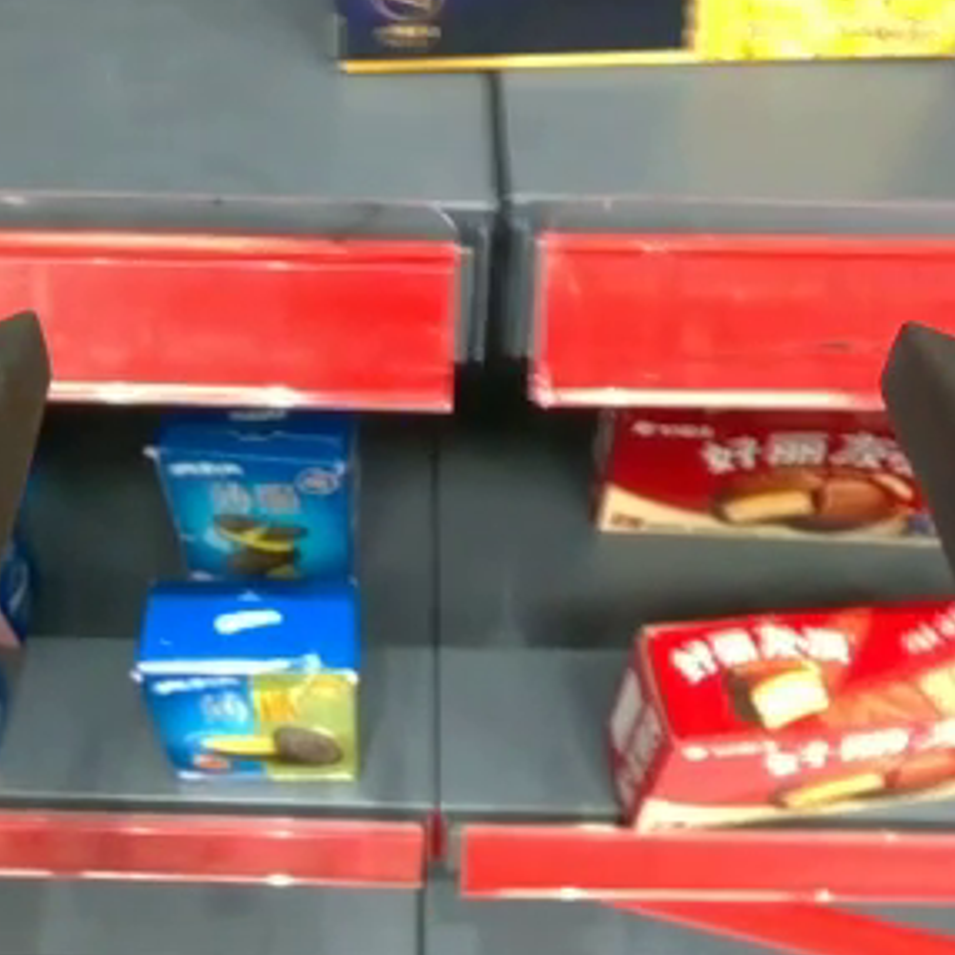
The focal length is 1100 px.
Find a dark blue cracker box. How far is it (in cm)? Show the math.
Pixel: (255, 469)
Edges: (168, 495), (352, 495)
Span in pixels = 352 - 168 = 184 px
Real span: about 9.4 cm
Distance = focal length * real span / span in pixels = 1100 * 9.4 / 184 = 56.2 cm
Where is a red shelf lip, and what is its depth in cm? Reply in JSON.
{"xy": [729, 322], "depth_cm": 24.0}
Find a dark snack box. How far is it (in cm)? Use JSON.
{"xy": [789, 716], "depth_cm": 47.6}
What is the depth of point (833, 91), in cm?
26.3
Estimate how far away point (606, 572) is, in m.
0.638
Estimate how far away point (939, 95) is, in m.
0.263
